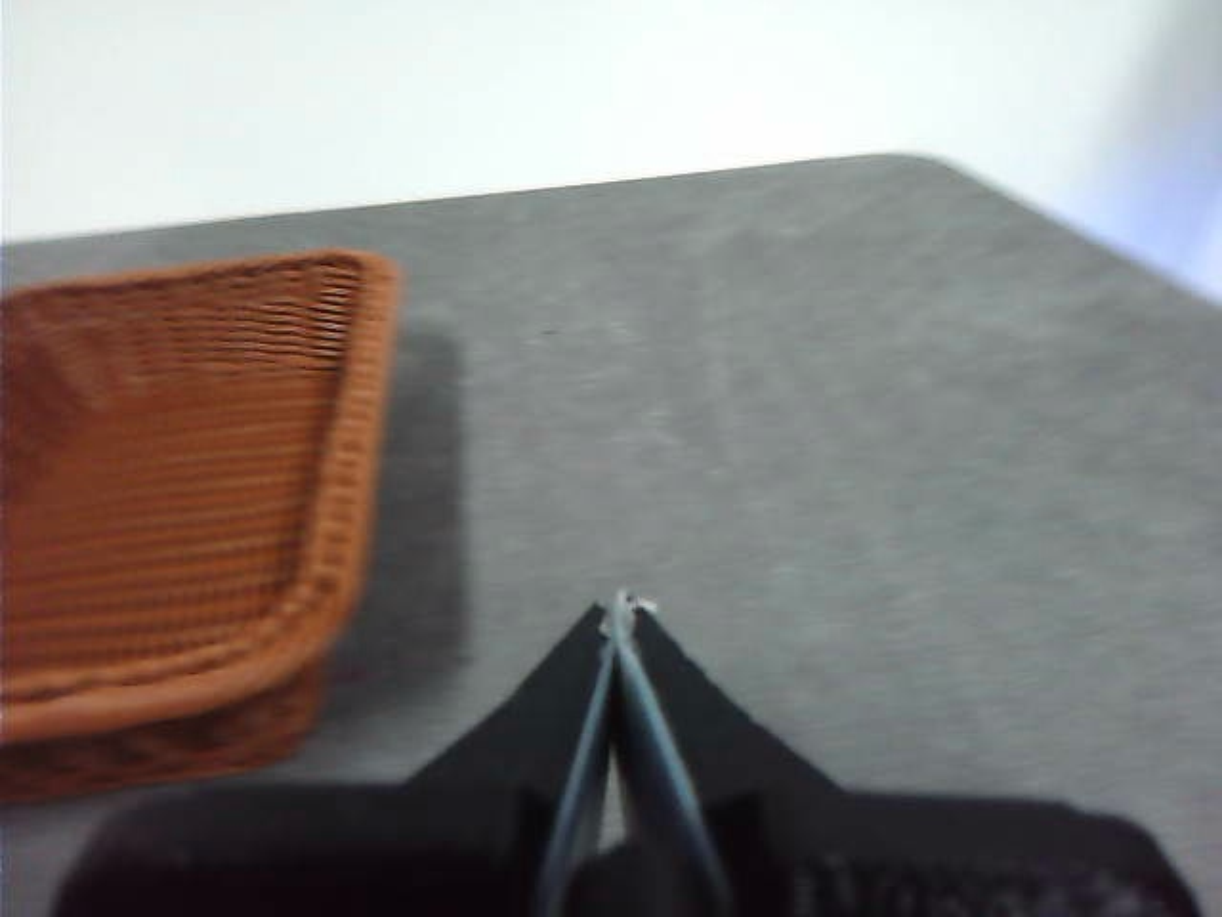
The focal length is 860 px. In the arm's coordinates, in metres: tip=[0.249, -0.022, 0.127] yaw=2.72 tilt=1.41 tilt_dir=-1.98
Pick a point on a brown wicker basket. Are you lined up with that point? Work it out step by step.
Brown wicker basket: pixel (182, 497)
Going straight down, the gripper lands: below the image
Offset right in the image ~ -0.186 m
Offset up in the image ~ 0.192 m
Image right, in the arm's axes = (cos(yaw), sin(yaw)) = (cos(2.72), sin(2.72)) = (-0.912, 0.409)
Image up, in the arm's axes = (-sin(yaw), cos(yaw)) = (-0.409, -0.912)
Move = offset right * image right + offset up * image up = -0.186 * (-0.912, 0.409) + 0.192 * (-0.409, -0.912) = (0.091, -0.251) m
Goal = tip + move = (0.249, -0.022) + (0.091, -0.251) = (0.340, -0.273) m
Distance to move = sqrt(0.091**2 + (-0.251)**2) = 0.267 m
Lined up (within 0.02 m)? 0.267 >= 0.02, so no
